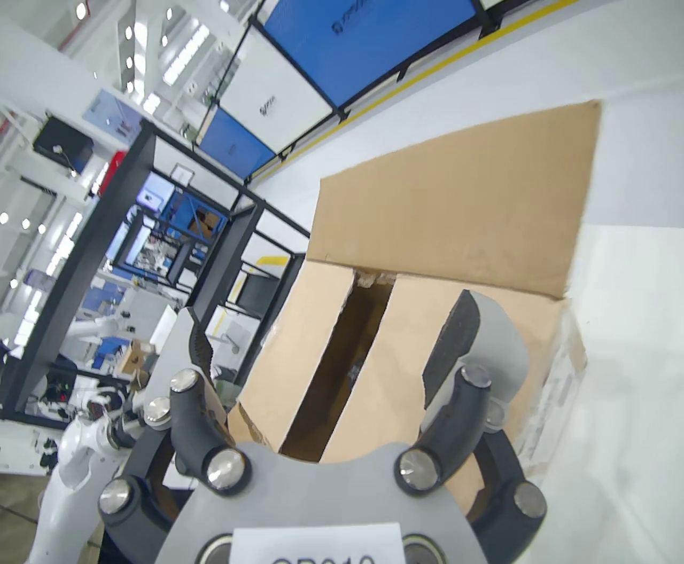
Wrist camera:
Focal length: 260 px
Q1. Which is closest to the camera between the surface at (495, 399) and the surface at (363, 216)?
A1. the surface at (495, 399)

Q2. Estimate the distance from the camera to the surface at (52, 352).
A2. approx. 701 mm

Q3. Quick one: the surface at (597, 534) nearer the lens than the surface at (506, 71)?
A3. yep

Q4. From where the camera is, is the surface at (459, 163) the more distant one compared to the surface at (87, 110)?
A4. nope

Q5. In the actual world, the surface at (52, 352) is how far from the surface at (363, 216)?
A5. approx. 987 mm

